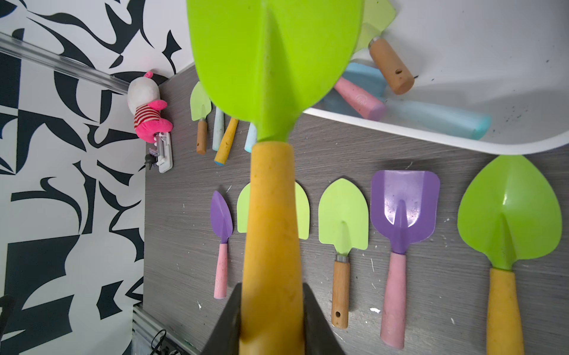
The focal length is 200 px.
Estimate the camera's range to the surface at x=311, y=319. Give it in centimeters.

roughly 6.4 centimeters

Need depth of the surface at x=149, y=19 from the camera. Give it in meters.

roughly 0.459 meters

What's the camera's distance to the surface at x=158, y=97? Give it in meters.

roughly 0.617 meters

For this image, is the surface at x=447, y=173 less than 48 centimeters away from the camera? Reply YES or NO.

YES

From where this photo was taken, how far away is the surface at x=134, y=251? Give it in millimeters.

roughly 729 millimeters

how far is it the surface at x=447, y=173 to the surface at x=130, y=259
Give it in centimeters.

roughly 91.5 centimeters

